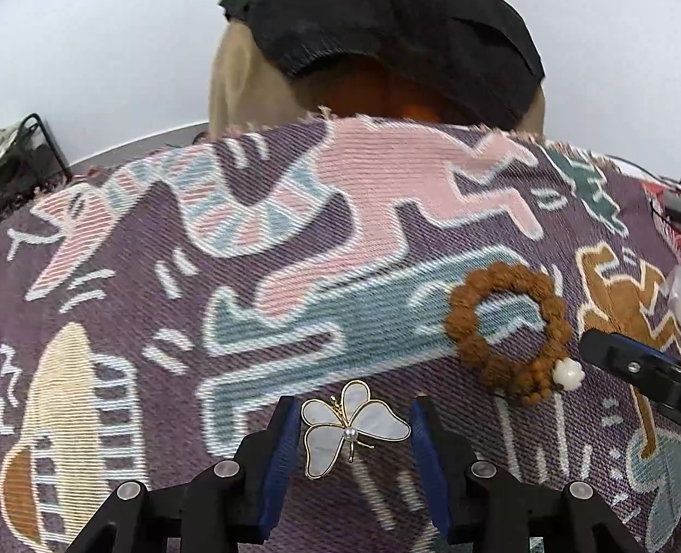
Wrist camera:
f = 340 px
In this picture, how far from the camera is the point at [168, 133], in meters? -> 1.370
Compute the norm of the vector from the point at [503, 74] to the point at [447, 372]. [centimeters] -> 45.2
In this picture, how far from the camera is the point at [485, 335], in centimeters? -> 19.2
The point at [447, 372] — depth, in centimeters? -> 17.9
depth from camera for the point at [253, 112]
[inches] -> 14.4
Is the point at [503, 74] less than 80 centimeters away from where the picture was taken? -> Yes
